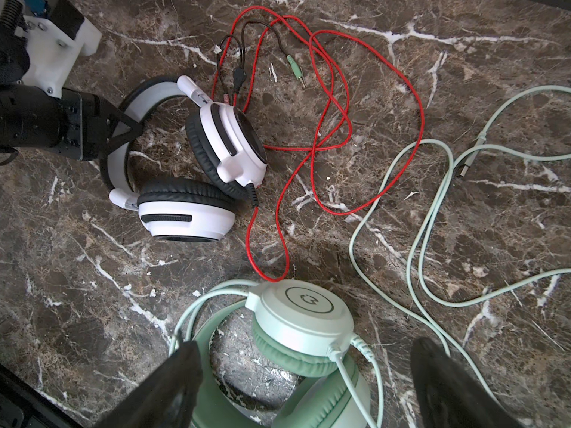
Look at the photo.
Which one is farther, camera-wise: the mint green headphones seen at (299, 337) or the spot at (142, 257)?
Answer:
The spot at (142, 257)
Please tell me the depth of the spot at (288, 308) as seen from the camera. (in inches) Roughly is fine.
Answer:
9 inches
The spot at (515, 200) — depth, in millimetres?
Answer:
264 millimetres
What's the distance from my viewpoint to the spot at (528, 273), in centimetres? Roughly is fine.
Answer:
26 centimetres
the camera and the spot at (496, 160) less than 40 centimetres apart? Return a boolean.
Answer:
True
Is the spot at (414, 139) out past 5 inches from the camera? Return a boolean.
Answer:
True
